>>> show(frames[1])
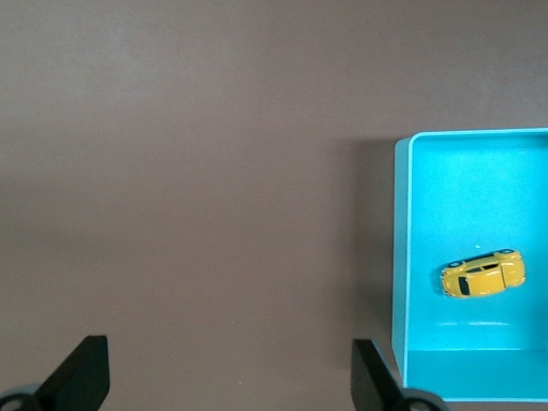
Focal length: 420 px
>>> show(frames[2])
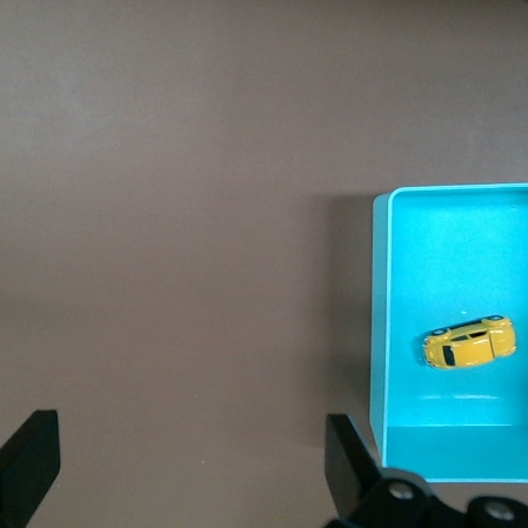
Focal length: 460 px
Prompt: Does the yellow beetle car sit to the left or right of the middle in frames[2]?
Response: Right

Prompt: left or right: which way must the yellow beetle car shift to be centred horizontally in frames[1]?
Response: Left

